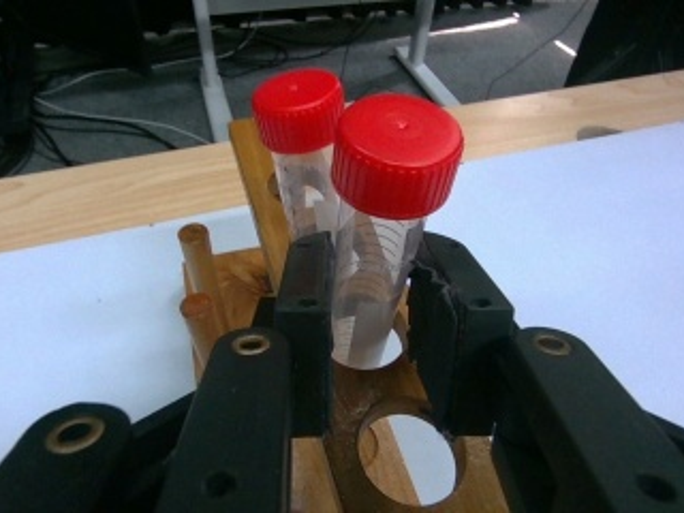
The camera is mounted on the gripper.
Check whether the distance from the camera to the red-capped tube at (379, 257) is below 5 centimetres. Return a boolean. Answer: False
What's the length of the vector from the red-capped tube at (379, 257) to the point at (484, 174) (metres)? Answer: 0.249
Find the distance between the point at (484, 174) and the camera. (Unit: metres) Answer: 0.306
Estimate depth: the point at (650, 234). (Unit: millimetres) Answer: 276
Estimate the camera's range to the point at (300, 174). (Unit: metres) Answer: 0.094
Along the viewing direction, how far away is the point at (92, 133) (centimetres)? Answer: 137.7
